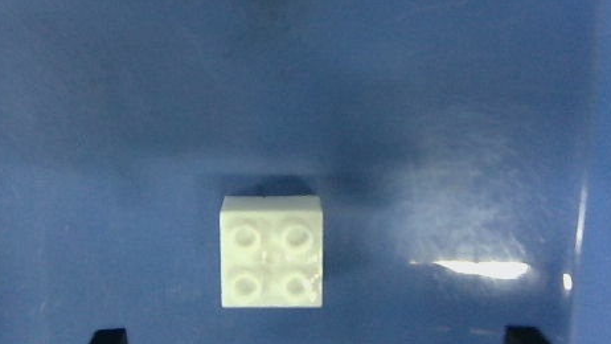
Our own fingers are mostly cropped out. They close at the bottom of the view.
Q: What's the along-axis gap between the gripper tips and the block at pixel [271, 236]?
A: 33 millimetres.
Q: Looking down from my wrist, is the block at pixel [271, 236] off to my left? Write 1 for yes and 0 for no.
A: 1
